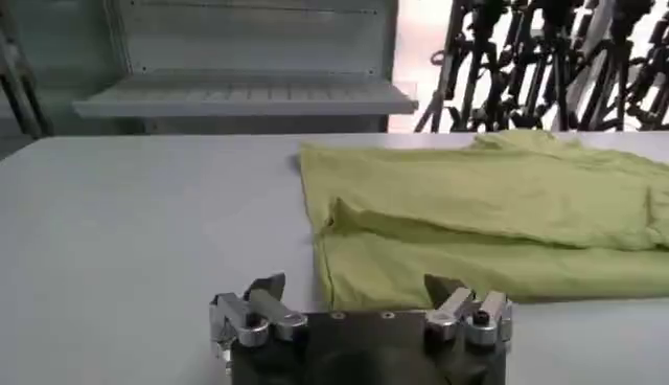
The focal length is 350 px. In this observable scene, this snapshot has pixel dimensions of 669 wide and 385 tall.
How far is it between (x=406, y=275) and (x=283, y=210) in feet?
0.451

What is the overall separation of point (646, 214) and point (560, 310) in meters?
0.218

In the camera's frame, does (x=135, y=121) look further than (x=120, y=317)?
Yes

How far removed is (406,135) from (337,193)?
229 millimetres

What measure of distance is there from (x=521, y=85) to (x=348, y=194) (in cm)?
107.2

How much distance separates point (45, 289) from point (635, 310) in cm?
41.5

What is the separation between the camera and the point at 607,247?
12.18 inches

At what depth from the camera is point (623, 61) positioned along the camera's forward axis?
1197 millimetres

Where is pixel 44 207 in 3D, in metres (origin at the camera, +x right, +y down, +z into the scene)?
(-0.278, 0.010, 0.326)

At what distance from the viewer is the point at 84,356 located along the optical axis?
0.195 meters

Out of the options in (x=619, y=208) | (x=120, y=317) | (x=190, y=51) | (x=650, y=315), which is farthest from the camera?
(x=190, y=51)

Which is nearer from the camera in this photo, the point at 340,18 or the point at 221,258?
the point at 221,258

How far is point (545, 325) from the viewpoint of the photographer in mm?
227

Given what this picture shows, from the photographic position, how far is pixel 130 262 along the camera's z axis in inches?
10.46

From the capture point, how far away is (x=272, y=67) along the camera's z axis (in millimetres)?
1211

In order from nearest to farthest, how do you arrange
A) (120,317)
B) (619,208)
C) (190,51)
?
(120,317) < (619,208) < (190,51)

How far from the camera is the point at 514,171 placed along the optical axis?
1.460ft

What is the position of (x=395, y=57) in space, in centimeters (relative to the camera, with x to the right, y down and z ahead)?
(21.6, -50.3, 123.9)

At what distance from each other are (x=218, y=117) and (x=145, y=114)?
0.344 metres

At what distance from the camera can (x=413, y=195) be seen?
37.6 cm

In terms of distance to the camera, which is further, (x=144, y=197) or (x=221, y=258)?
(x=144, y=197)

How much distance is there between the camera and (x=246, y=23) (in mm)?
1134

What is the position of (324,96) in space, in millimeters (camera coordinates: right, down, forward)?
(-32, -290, 1000)
